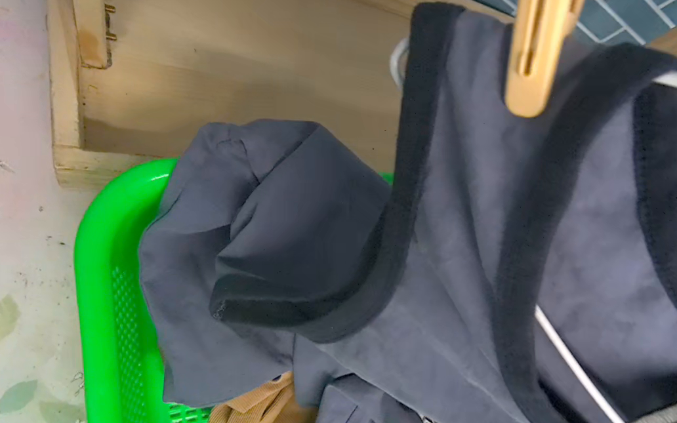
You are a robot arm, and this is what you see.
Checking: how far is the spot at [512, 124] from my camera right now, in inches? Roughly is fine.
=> 5 inches.
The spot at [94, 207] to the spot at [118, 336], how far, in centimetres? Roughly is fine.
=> 8 centimetres.
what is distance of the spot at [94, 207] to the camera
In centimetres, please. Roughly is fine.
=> 32 centimetres.
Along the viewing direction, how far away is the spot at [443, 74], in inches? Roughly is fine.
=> 6 inches.
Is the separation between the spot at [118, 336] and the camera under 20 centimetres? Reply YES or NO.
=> NO.
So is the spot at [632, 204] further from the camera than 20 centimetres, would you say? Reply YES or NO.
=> NO.
